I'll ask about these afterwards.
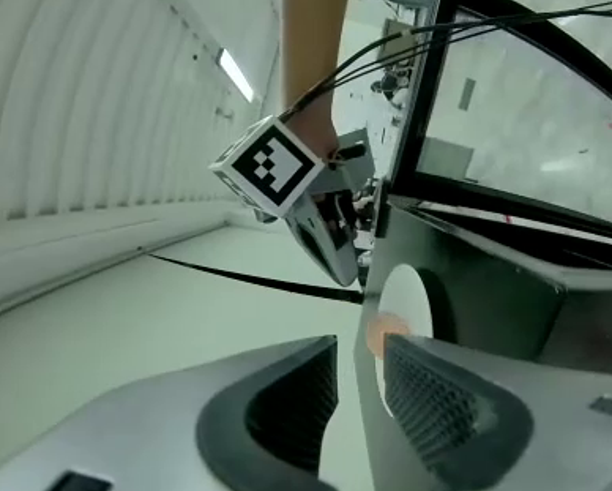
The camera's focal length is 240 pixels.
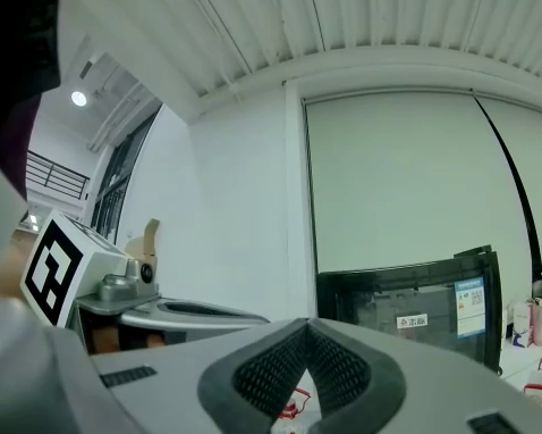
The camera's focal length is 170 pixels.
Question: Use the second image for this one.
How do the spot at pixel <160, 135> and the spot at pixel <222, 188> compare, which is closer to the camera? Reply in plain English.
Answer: The spot at pixel <222, 188> is nearer.

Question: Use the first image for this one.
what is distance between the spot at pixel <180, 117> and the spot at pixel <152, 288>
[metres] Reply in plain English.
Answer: 2.05 meters

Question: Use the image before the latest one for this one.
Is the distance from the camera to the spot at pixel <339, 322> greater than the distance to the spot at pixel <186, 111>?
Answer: no

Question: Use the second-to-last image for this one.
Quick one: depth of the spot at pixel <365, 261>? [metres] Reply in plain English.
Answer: It's 2.79 meters away.

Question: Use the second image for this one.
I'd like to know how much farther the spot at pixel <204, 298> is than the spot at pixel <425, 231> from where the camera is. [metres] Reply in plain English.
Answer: 0.36 meters more distance.

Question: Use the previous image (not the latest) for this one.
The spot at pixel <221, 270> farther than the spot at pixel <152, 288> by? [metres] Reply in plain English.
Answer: Close to 0.48 meters.

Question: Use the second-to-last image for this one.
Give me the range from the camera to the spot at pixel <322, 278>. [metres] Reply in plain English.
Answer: I'd say 2.02 meters.

